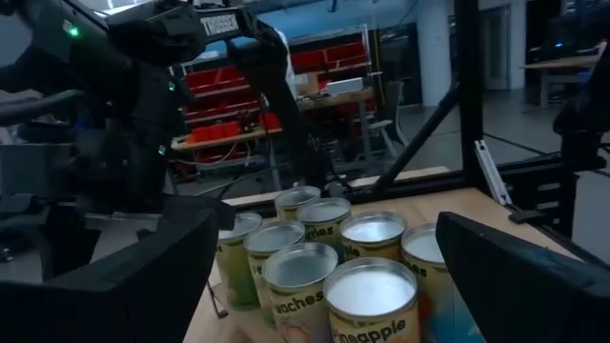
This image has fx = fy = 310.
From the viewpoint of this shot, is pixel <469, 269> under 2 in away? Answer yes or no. No.
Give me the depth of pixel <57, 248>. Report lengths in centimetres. Approximately 23.7 cm.
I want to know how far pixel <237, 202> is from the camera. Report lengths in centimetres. Approximately 87.4 cm.
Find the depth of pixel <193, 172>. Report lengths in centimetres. Approximately 412.2 cm.
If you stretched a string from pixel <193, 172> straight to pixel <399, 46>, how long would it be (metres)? Approximately 3.608 m.
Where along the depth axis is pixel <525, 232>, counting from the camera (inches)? Approximately 19.9 in.
